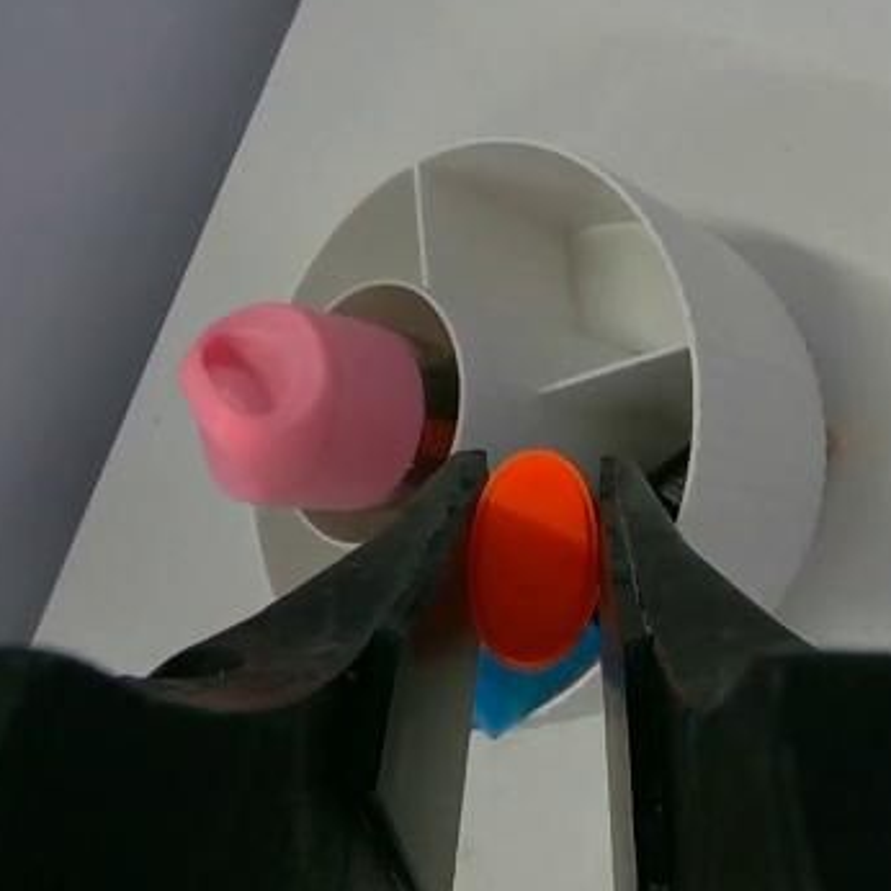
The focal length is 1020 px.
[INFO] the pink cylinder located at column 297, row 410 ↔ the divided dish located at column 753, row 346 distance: 10.3 cm
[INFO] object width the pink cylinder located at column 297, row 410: 4.8 cm
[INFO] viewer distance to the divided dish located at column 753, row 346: 23.4 cm
